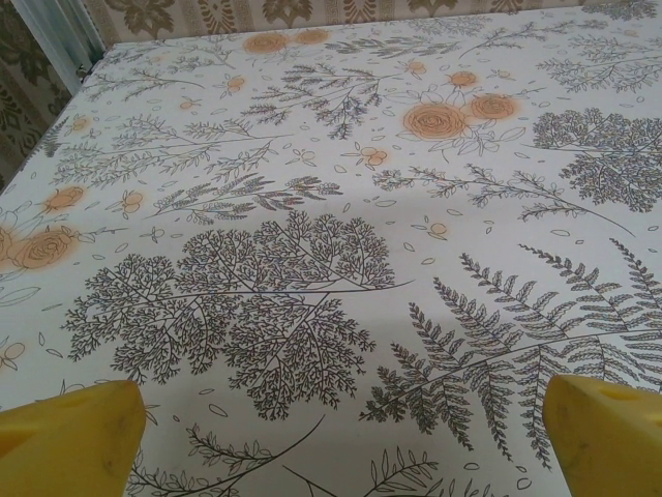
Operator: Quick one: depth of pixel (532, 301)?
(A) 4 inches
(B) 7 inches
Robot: (B)
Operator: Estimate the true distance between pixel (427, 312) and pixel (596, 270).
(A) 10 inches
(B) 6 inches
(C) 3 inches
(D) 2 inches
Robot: (C)
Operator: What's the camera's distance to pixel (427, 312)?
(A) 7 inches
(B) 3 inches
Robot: (A)
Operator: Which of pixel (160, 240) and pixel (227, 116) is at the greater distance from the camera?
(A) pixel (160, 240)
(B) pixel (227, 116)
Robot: (B)
